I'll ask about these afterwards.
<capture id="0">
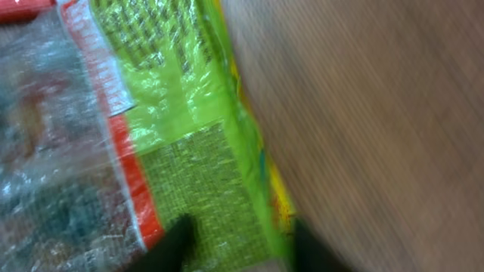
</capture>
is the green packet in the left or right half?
left

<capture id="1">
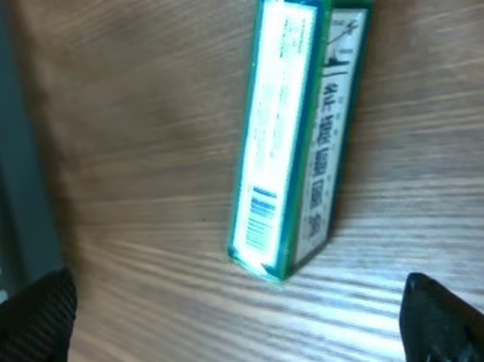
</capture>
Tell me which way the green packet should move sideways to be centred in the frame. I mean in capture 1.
left

